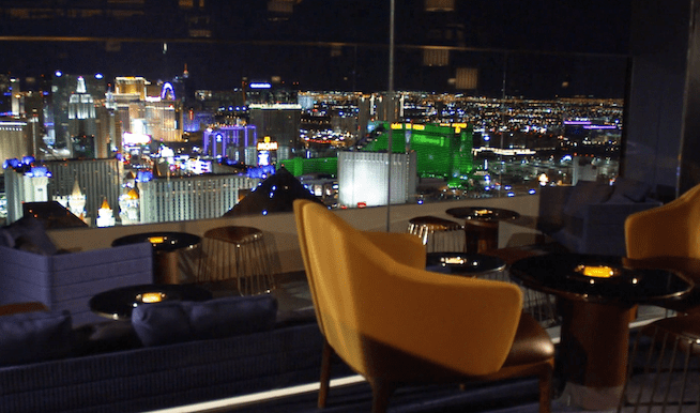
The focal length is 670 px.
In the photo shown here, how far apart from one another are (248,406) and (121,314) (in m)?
0.78

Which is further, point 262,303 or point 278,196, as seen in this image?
point 278,196

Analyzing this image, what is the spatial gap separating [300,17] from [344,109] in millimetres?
1037

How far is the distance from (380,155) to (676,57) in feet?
10.4

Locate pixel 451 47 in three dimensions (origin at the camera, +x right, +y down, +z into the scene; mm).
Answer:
(1019, -1604, 6827)

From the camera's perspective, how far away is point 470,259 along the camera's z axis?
3797 millimetres

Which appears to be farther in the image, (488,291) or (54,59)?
(54,59)

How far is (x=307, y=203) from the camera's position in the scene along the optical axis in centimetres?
243

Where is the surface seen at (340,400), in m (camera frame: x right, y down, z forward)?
(-0.04, 0.82, 2.86)

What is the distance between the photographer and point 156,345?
232 centimetres

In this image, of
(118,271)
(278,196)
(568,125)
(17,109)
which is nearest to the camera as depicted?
(118,271)

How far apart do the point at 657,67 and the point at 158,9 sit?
195 inches

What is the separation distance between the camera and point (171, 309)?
2.32 m

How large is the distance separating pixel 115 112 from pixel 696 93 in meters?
4.99

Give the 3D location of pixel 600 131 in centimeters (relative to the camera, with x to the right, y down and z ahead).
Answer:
(295, -89, 802)

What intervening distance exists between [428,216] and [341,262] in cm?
373

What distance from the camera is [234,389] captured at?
245 centimetres

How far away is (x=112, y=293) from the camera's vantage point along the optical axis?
3346 millimetres

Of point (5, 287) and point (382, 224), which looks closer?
point (5, 287)

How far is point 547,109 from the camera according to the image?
310 inches

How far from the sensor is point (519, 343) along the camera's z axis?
90.2 inches

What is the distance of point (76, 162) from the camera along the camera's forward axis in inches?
226

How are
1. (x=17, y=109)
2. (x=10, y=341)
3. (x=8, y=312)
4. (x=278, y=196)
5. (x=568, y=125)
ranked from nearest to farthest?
(x=10, y=341) → (x=8, y=312) → (x=17, y=109) → (x=278, y=196) → (x=568, y=125)
